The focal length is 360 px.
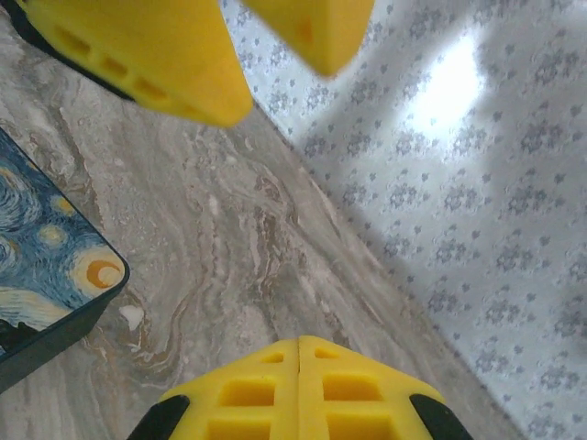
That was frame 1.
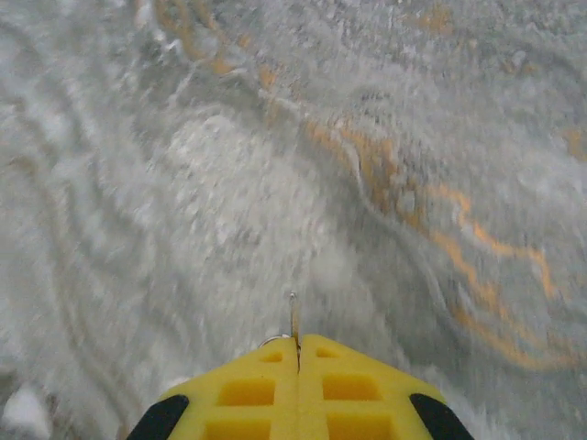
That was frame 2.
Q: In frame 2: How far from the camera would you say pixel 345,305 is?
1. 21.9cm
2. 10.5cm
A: 2. 10.5cm
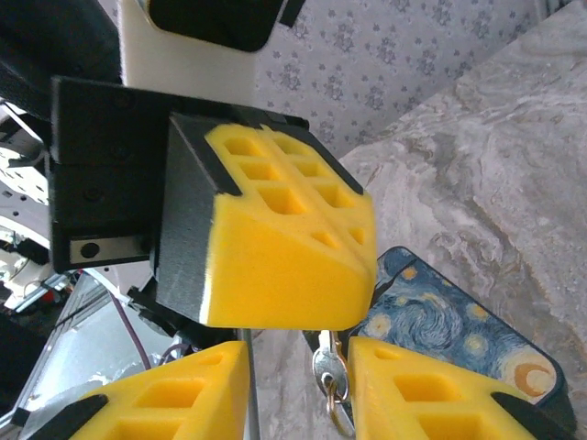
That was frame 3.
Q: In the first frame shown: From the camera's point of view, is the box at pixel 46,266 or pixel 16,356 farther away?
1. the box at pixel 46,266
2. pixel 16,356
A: 1. the box at pixel 46,266
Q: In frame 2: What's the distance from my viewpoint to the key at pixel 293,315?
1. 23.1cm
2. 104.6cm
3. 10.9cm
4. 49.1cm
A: 3. 10.9cm
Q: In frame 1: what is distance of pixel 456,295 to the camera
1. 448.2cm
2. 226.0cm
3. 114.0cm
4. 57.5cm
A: 4. 57.5cm
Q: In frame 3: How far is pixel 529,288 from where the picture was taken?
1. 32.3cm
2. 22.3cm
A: 1. 32.3cm
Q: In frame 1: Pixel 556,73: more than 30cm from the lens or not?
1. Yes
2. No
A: 1. Yes
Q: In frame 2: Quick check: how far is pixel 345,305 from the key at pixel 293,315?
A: 1.6cm
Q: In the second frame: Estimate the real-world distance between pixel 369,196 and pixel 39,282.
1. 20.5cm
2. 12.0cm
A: 2. 12.0cm
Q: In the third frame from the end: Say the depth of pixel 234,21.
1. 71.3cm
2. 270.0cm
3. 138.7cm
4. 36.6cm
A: 1. 71.3cm
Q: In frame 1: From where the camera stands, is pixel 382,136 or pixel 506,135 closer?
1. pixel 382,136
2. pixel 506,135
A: 2. pixel 506,135
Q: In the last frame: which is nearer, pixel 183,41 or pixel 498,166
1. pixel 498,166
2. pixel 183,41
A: 2. pixel 183,41
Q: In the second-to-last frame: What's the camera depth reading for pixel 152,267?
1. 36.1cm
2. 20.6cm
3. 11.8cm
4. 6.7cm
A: 3. 11.8cm
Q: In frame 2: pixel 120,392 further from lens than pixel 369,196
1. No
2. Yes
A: 2. Yes
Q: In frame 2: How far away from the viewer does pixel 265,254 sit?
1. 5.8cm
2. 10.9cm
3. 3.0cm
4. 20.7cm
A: 2. 10.9cm
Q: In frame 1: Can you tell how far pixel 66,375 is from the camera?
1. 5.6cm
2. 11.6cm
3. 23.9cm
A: 3. 23.9cm
